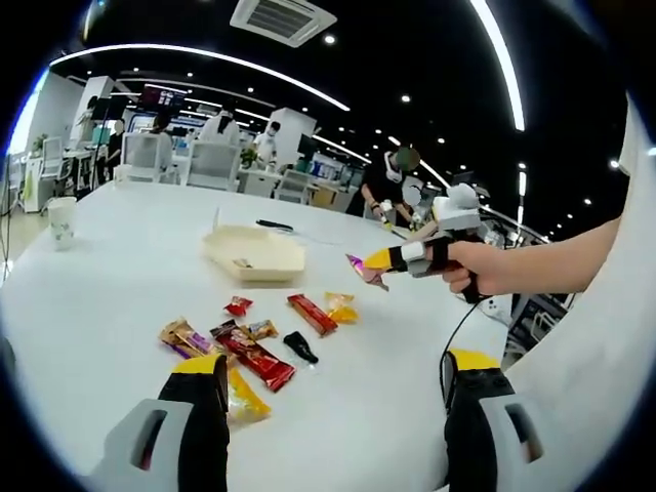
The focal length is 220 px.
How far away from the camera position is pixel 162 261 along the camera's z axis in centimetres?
28.0

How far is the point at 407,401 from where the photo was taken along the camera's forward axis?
201mm

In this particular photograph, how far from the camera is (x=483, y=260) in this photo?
0.740ft

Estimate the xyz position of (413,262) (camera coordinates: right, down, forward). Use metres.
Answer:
(0.112, 0.013, 0.286)

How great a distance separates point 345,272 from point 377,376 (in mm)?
298

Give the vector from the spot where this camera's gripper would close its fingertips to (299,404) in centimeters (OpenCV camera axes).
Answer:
(-2.8, 9.2, 4.4)

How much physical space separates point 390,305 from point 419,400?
227 mm

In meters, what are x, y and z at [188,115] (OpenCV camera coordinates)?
(-3.961, -3.805, 4.076)

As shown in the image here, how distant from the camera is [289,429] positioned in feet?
0.453

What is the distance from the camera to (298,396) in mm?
177

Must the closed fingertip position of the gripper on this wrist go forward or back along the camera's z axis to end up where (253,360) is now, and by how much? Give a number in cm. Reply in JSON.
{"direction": "forward", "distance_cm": 6.3}

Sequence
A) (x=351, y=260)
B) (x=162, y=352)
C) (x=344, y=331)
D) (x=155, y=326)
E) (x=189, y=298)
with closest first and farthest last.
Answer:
(x=162, y=352), (x=155, y=326), (x=189, y=298), (x=344, y=331), (x=351, y=260)

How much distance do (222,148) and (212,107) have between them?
485.9cm

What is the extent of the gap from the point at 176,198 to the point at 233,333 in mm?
654

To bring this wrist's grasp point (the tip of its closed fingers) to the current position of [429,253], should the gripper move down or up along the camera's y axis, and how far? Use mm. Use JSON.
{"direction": "up", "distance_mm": 50}

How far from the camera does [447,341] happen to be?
349mm

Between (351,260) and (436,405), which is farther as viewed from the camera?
(351,260)

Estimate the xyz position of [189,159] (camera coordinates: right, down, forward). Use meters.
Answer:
(-1.146, -0.755, 1.346)

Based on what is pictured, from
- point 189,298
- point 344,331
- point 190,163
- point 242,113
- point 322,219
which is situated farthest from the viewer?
point 242,113

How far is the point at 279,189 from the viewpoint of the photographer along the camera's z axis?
9.590ft

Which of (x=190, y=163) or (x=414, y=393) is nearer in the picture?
(x=414, y=393)

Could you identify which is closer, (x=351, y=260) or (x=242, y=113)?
(x=351, y=260)

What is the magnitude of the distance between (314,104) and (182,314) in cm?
576.8

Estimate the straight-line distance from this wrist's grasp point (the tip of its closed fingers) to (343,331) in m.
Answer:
0.187

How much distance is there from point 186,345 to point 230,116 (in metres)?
2.425

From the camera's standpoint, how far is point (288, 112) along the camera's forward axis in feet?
14.989

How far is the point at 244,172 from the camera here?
8.298 feet
